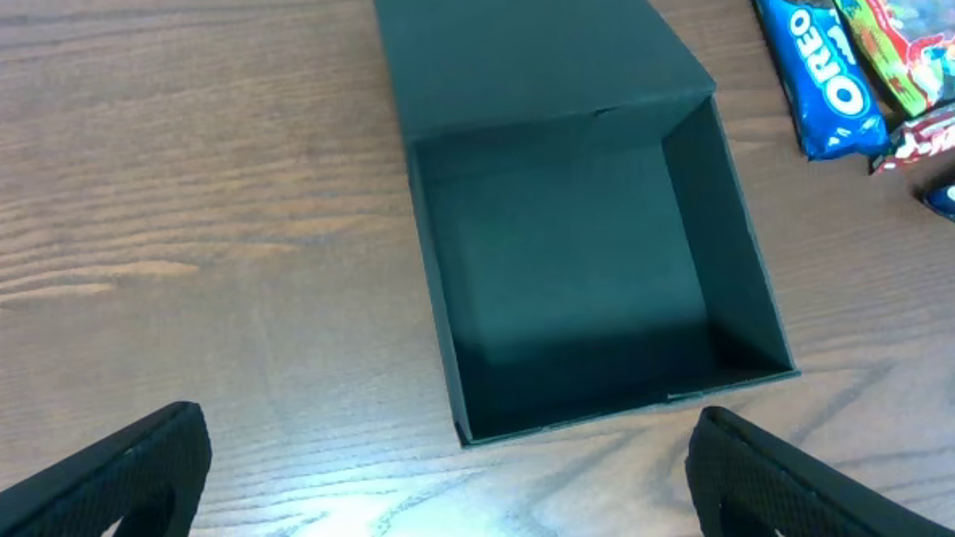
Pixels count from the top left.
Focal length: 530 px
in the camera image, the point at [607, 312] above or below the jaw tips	above
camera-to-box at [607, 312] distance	383 millimetres
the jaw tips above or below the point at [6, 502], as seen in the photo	above
